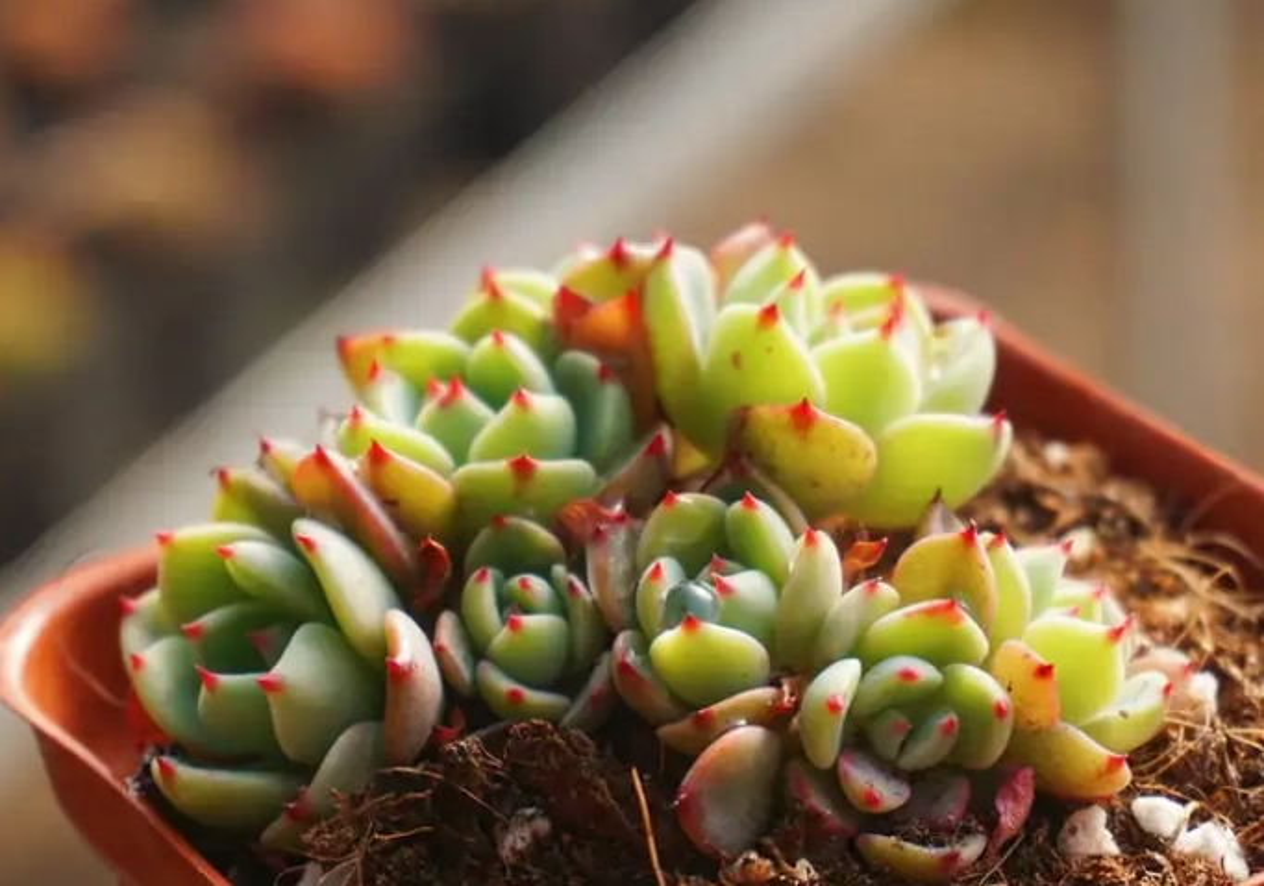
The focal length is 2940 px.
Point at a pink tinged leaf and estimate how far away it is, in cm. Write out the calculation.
Location: (929, 467)
Edges: (848, 511), (1009, 422)
Span in pixels = √((1009 − 848)² + (511 − 422)²) = 184 px
Actual span ≈ 1.4 cm
Distance from the camera = focal length × actual span / span in pixels = 2940 × 1.4 / 184 = 22.4 cm
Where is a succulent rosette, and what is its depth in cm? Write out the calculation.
Location: (796, 370)
Edges: (559, 270), (1003, 459)
Span in pixels = √((1003 − 559)² + (459 − 270)²) = 483 px
Actual span ≈ 3.7 cm
Distance from the camera = focal length × actual span / span in pixels = 2940 × 3.7 / 483 = 22.5 cm
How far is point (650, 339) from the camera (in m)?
0.225
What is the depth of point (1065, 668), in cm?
20.9
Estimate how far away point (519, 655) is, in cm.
20.9
